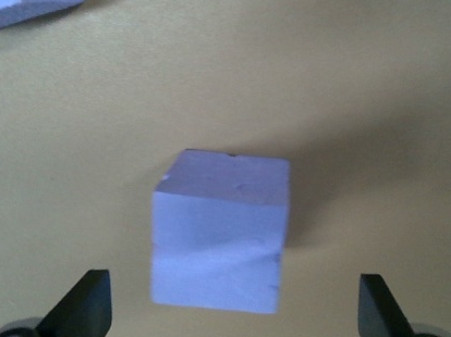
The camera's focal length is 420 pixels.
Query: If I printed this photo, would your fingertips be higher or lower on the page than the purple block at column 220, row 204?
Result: Lower
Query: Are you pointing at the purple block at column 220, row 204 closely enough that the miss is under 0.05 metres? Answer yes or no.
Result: Yes
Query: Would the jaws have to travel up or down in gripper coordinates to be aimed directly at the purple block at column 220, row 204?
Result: Up
